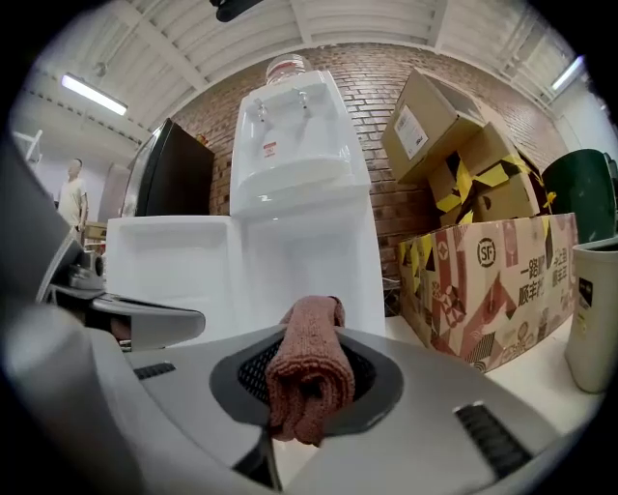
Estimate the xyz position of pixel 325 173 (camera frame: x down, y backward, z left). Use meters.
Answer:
(-0.130, -0.242, -0.028)

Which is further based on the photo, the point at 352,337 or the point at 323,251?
the point at 323,251

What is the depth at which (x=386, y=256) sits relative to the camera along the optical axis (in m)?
0.571

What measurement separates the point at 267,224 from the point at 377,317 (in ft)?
0.974

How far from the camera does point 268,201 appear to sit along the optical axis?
0.271 metres

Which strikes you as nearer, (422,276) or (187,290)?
(187,290)

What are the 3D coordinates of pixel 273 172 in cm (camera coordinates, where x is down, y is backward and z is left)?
(-13.4, -24.4, 6.6)

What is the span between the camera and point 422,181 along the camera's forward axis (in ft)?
1.452

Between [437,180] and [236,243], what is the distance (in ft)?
2.029

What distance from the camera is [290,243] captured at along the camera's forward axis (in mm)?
465

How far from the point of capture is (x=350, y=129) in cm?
24.6

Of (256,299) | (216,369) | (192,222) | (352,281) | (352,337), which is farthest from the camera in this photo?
(352,281)

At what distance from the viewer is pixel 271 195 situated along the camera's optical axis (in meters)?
0.267

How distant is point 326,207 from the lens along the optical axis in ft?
0.946

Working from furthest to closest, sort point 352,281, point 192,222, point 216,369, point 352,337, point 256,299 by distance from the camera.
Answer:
1. point 352,281
2. point 256,299
3. point 192,222
4. point 352,337
5. point 216,369

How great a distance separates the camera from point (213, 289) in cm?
28.1

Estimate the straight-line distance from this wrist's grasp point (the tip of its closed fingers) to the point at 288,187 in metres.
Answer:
0.226

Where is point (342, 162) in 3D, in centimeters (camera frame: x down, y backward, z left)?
(-14.8, -23.4, -5.7)

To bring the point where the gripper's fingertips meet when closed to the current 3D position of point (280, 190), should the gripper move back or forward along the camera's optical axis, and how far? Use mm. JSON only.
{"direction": "forward", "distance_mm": 155}

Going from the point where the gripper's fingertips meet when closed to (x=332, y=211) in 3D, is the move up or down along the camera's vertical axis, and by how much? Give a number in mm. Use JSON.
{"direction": "up", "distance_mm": 125}

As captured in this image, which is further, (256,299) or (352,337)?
(256,299)

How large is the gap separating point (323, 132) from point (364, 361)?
38.9 centimetres

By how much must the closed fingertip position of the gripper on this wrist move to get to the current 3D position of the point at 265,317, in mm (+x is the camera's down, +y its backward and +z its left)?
(112, -207, 98)

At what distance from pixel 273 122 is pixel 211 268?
0.402 metres

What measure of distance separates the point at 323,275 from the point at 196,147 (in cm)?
102.5

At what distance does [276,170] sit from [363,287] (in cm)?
26.8

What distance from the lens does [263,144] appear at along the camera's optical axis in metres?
0.318
